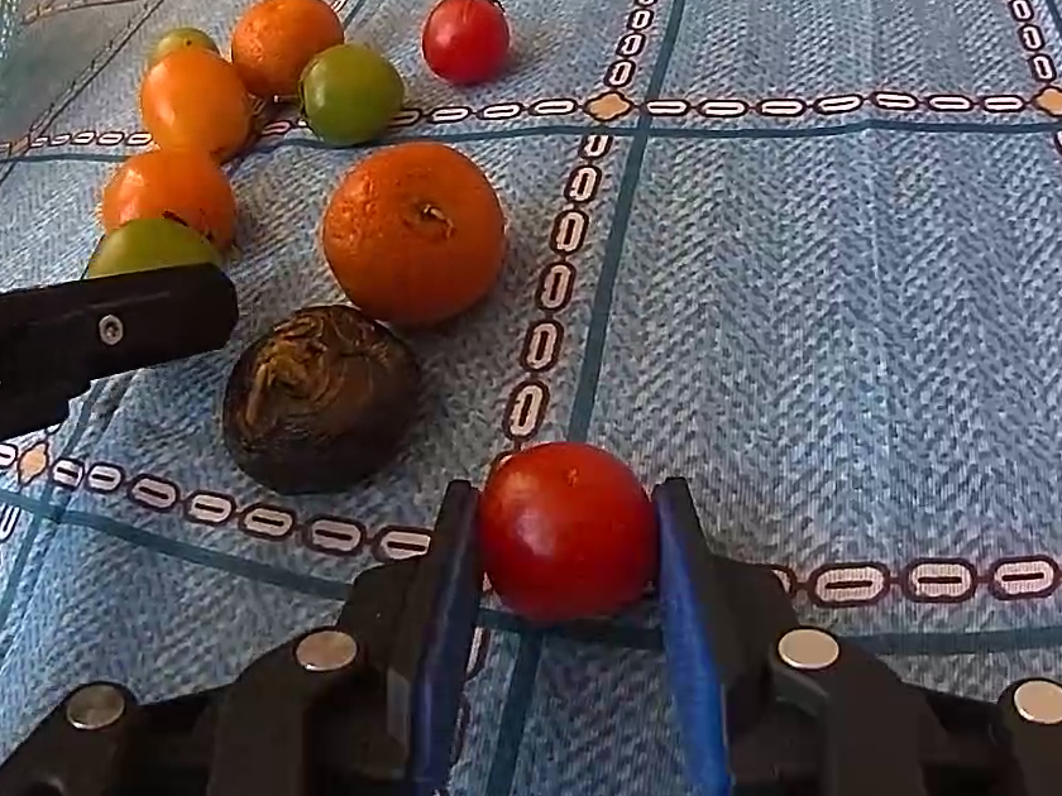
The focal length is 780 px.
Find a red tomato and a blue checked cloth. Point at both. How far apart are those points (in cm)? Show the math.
Red tomato: pixel (563, 522), depth ~ 10.6 cm
Blue checked cloth: pixel (964, 204), depth ~ 16.5 cm
Gap across the image ~ 10.8 cm
Depth gap = 16.5 - 10.6 = 5.9 cm
Distance = sqrt(gap across the image**2 + depth gap**2) = sqrt(10.8**2 + 5.9**2) = 12.3 cm
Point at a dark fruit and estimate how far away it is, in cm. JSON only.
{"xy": [317, 403], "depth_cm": 14.0}
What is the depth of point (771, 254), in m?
0.169
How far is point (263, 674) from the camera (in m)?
0.070
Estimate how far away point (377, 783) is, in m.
0.062
